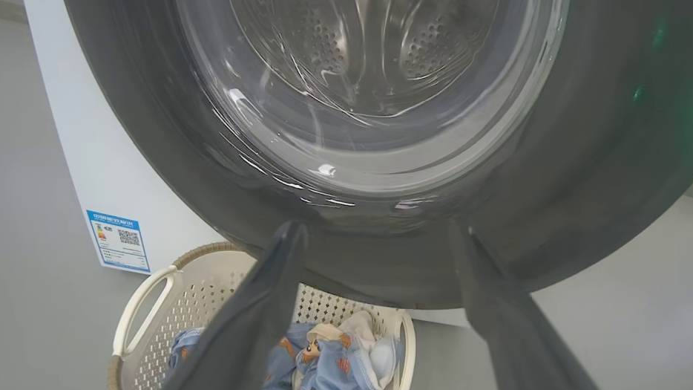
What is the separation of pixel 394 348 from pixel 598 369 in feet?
1.34

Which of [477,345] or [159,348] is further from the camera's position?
[477,345]

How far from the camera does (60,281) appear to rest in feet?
1.79

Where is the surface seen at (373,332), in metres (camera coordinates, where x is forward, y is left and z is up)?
(0.469, -0.035, -0.170)

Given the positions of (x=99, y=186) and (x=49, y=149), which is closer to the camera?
(x=99, y=186)

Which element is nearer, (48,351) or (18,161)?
(48,351)

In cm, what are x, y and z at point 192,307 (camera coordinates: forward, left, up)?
(48.5, 18.7, -13.8)

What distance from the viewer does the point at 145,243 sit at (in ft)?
1.69

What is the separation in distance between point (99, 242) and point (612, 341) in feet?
2.72

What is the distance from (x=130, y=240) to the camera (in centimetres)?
51.5

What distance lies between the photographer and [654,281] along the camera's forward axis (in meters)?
0.76

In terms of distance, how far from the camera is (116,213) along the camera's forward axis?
0.49 meters

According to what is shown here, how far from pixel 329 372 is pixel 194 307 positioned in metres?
0.20

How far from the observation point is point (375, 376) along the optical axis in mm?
389

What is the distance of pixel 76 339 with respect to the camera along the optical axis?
0.49 metres

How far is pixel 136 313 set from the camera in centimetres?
42.5

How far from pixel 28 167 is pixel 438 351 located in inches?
30.28

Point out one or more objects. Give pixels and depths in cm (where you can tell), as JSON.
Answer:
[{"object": "basket", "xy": [143, 293], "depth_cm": 40.9}, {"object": "door", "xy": [656, 90]}, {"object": "blue label", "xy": [119, 240], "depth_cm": 51.7}]
